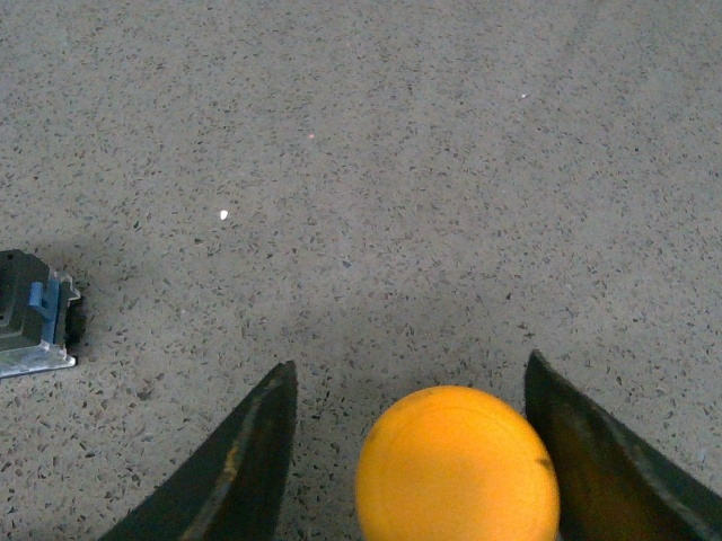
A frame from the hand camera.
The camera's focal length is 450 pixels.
The distance of the yellow cap @ (457, 462) from point (29, 316) is about 13.8 cm.
The camera is separated from the yellow cap @ (457, 462) by 7.6 cm.
distance from point (561, 273) to point (442, 53) is roughly 15.6 cm
The depth at point (442, 53) is 26.8 cm.
Seen from the camera, of point (313, 121) and point (542, 496) the further one is point (313, 121).
In the comparison between point (135, 345) and point (561, 273), the closer to the camera is point (135, 345).
